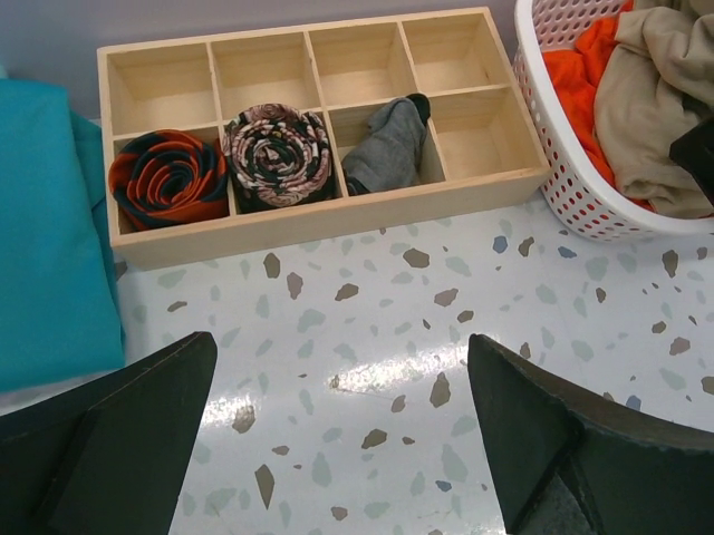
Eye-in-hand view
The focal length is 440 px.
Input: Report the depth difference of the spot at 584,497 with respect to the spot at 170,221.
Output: about -0.205 meters
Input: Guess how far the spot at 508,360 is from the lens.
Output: about 0.113 meters
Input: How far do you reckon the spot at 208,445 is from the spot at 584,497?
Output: about 0.274 meters
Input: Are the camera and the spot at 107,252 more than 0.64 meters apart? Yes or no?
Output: no
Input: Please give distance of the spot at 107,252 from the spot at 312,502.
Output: about 0.226 meters
